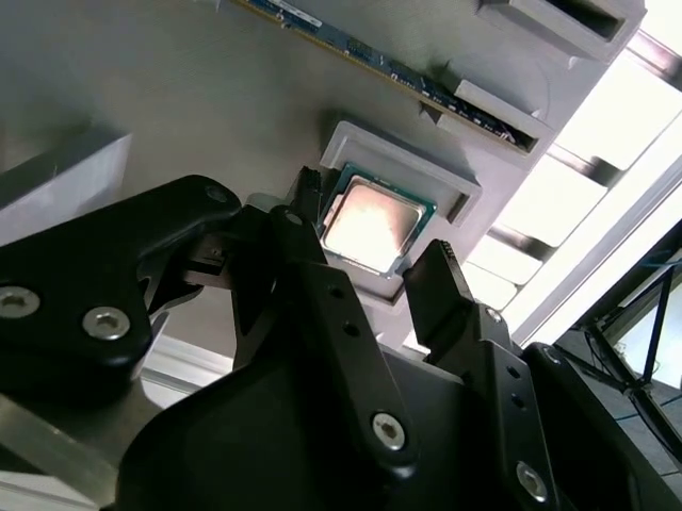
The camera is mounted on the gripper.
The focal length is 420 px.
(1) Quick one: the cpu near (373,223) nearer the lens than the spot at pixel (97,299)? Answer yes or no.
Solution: No
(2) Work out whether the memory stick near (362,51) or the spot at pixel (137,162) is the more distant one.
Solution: spot at pixel (137,162)
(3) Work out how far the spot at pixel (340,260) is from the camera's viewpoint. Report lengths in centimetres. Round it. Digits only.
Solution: 17
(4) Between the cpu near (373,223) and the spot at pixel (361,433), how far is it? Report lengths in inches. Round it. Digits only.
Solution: 4
